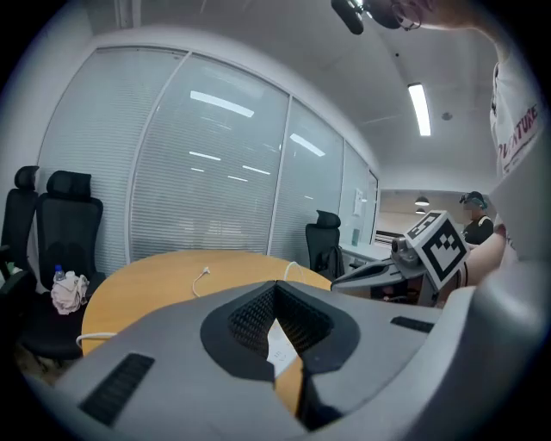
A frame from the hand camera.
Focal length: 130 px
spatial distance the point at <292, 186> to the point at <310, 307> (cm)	120
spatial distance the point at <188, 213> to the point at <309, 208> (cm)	112
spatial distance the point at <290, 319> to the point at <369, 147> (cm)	355
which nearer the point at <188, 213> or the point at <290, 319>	point at <290, 319>
